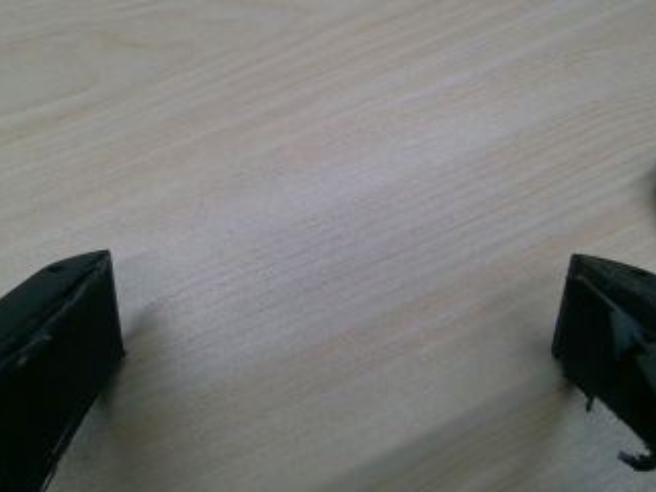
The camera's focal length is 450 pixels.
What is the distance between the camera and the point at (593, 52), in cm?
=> It's 14.4 cm away.
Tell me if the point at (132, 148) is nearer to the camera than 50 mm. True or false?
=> False.
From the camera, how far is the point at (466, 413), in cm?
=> Maybe 9.5 cm.
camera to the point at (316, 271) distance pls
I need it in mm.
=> About 108 mm from the camera.
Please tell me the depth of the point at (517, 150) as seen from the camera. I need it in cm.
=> It's about 12.6 cm away.
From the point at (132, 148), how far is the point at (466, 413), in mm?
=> Roughly 107 mm in a straight line.
